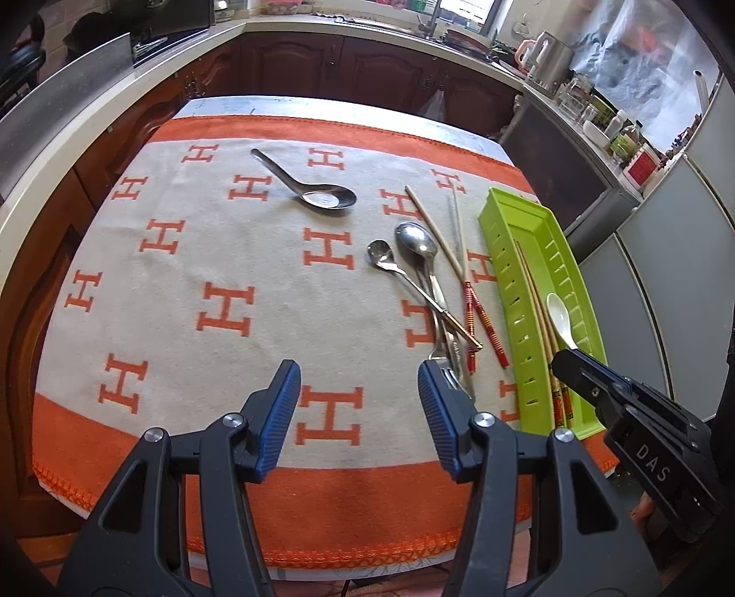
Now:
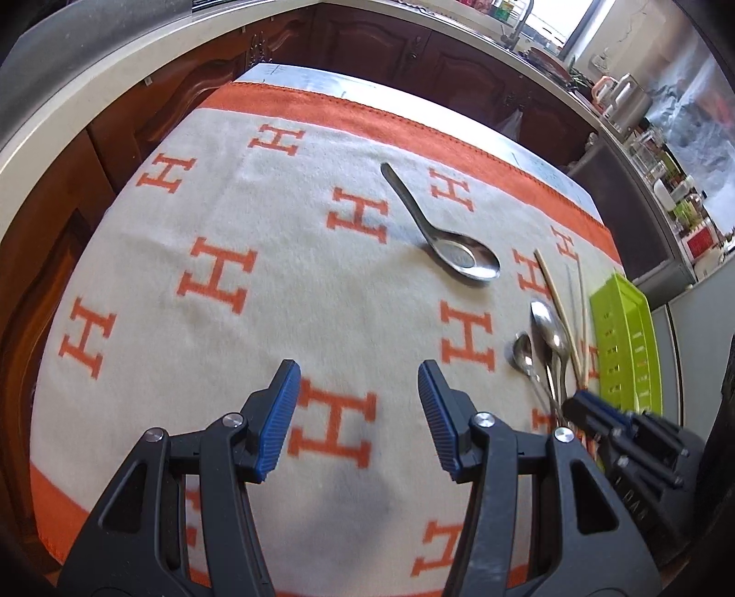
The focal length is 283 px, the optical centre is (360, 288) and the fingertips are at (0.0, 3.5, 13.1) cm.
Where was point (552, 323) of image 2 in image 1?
[418, 234]
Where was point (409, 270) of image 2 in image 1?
[283, 214]
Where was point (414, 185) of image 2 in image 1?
[294, 162]
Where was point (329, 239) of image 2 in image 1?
[229, 205]
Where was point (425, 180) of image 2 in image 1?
[304, 157]
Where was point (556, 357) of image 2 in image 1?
[427, 261]
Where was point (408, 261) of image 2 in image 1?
[283, 208]
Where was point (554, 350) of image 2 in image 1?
[422, 255]
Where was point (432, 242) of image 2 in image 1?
[301, 193]
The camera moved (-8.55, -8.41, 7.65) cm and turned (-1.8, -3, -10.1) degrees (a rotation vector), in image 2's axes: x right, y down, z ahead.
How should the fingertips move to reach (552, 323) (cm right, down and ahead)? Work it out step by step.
In image 1: (418, 234)
Lens distortion: too large to triangulate
Depth ≈ 20.8 cm
Right of the camera ≈ 17.2 cm
Down from the camera ≈ 3.1 cm
Offset = (right, down, depth) - fingertips = (17.2, 3.1, 20.8) - (0.0, 3.5, 13.1) = (17.2, -0.4, 7.7) cm
Between the fingers? no
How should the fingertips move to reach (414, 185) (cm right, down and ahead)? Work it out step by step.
In image 1: (294, 162)
Lens distortion: too large to triangulate
Depth ≈ 24.3 cm
Right of the camera ≈ 5.0 cm
Down from the camera ≈ -9.4 cm
Offset = (right, down, depth) - fingertips = (5.0, -9.4, 24.3) - (0.0, 3.5, 13.1) = (5.0, -12.9, 11.2) cm
Between the fingers? no
